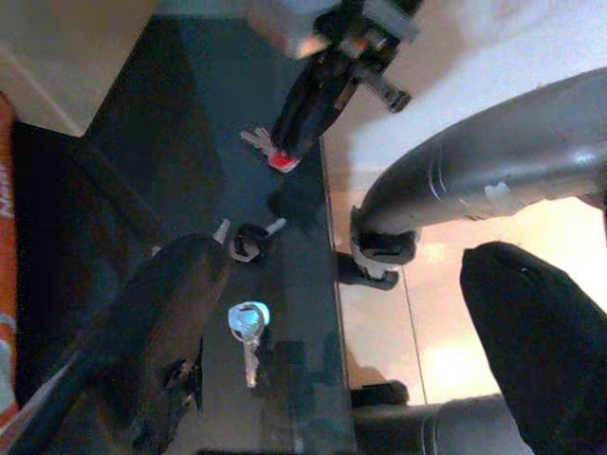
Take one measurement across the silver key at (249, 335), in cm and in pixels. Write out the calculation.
Physical span ≈ 5.6 cm
Edges: (249, 301), (249, 387)
Span in the image = 387 - 301 = 86 px
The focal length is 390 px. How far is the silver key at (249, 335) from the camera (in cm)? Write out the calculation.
Depth = focal length × physical span / span in the image = 390 × 5.6 / 86 = 25.4 cm
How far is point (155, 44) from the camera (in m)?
0.334
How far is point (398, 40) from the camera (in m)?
0.189
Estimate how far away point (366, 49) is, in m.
0.189
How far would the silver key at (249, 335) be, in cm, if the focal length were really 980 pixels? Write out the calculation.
Depth = focal length × physical span / span in the image = 980 × 5.6 / 86 = 63.8 cm
